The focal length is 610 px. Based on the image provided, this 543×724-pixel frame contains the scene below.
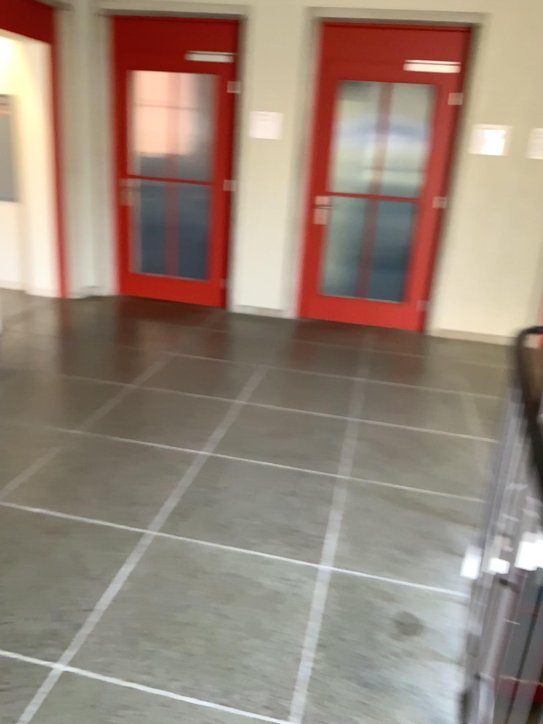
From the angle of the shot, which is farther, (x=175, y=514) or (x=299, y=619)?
(x=175, y=514)

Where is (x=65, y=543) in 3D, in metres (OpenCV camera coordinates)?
(-0.77, 0.68, 2.27)

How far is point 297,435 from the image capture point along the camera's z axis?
3260 millimetres

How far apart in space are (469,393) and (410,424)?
74 centimetres

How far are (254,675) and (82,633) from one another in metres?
0.55

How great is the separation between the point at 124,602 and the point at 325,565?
0.73m

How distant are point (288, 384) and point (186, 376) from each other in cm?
66

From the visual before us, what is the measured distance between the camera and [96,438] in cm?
306

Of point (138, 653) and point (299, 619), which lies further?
point (299, 619)

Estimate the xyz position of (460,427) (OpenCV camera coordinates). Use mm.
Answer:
(1088, 388, 3520)

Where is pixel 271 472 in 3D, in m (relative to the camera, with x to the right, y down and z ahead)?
(-0.01, 0.53, 2.88)

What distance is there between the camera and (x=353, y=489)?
2.79 m

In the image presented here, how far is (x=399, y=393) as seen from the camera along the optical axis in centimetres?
394

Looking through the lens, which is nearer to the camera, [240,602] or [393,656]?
[393,656]

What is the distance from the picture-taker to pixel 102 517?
2.43m

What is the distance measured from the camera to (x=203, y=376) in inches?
156

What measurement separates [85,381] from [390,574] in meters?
2.28

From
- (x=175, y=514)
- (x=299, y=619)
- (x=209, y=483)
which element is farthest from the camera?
(x=209, y=483)

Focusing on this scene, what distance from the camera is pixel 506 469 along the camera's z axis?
6.82 ft

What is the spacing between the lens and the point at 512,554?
5.14 ft

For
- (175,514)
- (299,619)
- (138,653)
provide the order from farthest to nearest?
(175,514) > (299,619) > (138,653)

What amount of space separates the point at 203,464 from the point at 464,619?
1.35 meters

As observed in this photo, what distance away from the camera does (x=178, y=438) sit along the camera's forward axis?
3.13m
